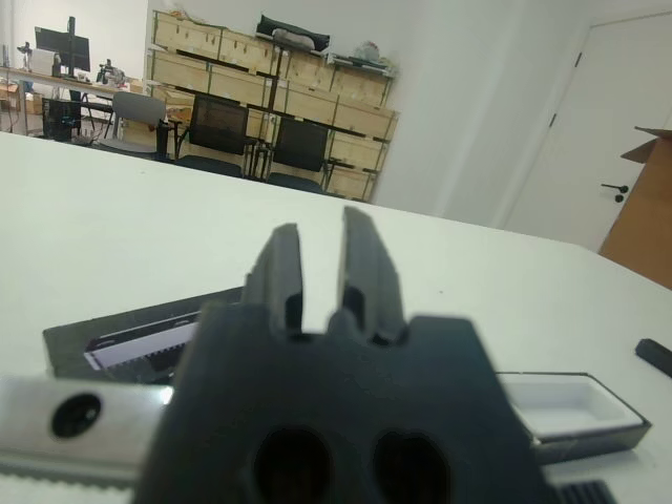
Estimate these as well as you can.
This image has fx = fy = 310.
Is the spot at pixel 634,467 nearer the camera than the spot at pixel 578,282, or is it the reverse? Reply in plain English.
Looks like the spot at pixel 634,467.

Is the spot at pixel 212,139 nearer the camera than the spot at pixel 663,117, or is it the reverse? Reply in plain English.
Looks like the spot at pixel 663,117.

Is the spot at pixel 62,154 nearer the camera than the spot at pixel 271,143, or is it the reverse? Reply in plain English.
Looks like the spot at pixel 62,154.

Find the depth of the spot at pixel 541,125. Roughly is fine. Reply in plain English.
Roughly 2.4 meters.

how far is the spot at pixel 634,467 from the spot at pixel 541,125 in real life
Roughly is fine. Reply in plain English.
Roughly 3.0 meters.

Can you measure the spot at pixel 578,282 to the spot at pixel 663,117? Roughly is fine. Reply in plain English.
That's roughly 2.0 meters.

